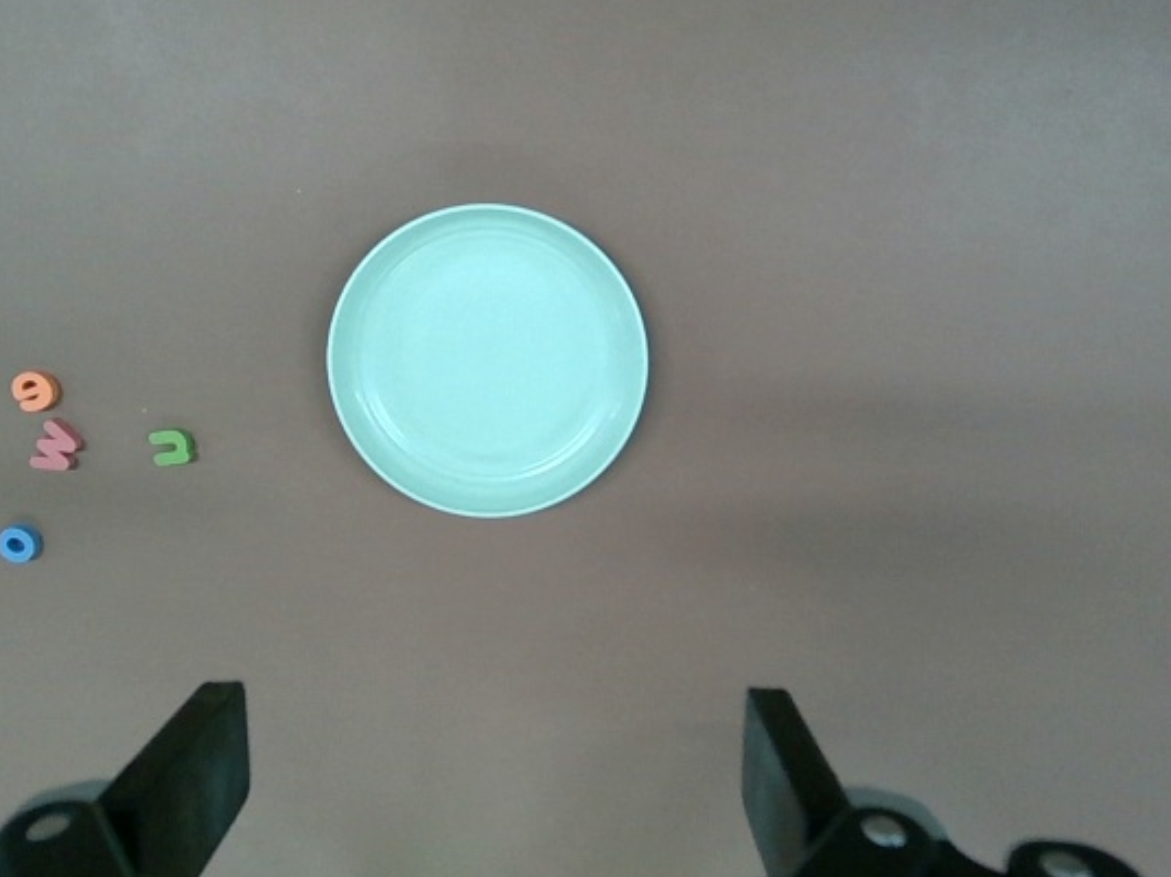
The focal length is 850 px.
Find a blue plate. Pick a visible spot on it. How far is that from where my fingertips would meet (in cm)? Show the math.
Where the fingertips would meet: pixel (503, 707), depth ≈ 16.4 cm
Blue plate: pixel (489, 335), depth ≈ 54.3 cm
Ahead = object depth - fingertip depth = 54.3 - 16.4 = 37.9 cm
Right of the fingertips ≈ -3.4 cm
Down from the fingertips ≈ -10.0 cm
Distance = √(ahead² + right² + down²) = √(37.9² + (-3.4)² + (-10.0)²) = 39.3 cm
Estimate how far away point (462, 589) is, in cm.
58.9
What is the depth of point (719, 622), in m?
0.60
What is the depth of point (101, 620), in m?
0.59
